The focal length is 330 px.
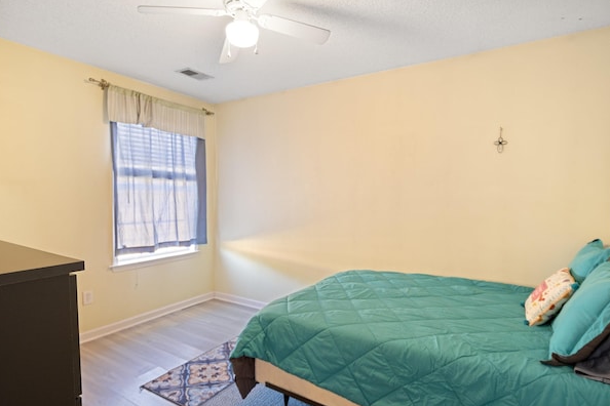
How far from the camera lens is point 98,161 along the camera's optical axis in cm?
304

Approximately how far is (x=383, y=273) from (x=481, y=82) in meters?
1.71

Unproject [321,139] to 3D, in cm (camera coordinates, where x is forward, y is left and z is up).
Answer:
(336, -17, 63)

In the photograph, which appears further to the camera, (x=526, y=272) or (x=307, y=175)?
(x=307, y=175)

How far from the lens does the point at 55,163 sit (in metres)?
2.76

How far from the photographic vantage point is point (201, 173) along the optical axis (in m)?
3.97

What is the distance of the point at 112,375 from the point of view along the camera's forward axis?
2370mm

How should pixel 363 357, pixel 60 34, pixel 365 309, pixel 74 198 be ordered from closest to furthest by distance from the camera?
pixel 363 357 < pixel 365 309 < pixel 60 34 < pixel 74 198

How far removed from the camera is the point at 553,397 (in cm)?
122

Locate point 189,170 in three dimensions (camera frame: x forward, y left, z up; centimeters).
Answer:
(385, 133, 37)

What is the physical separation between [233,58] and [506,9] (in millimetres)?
1778

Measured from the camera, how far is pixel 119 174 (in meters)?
3.16

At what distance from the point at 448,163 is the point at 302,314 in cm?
176

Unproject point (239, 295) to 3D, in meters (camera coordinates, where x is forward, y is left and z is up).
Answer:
(3.97, 0.78, -1.11)

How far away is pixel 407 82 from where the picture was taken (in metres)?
2.92

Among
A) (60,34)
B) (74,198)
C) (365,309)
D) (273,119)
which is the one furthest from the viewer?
(273,119)

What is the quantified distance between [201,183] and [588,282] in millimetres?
3566

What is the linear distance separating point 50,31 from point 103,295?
7.14ft

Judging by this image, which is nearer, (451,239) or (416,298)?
(416,298)

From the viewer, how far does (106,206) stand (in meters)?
3.11

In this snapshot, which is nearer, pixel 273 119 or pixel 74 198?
pixel 74 198

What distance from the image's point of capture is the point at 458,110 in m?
2.72

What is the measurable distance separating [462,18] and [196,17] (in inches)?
66.6
